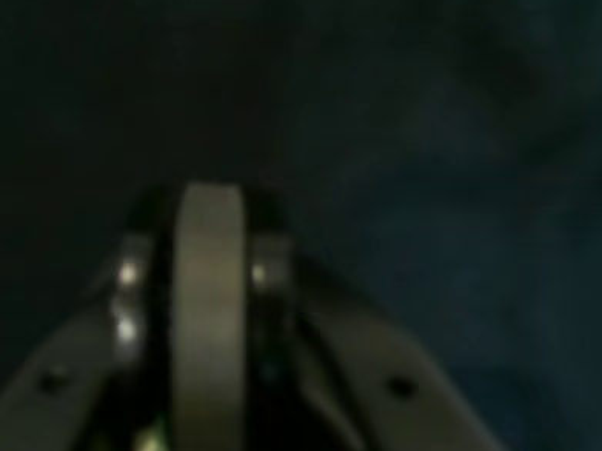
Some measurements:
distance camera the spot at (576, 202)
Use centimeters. 21.7 cm
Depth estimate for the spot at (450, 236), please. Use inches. 8.6 in
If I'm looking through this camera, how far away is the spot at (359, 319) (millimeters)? 93 mm
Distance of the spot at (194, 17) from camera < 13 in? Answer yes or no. Yes
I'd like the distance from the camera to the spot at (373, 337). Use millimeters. 90 mm
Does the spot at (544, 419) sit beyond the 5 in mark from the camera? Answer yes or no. Yes
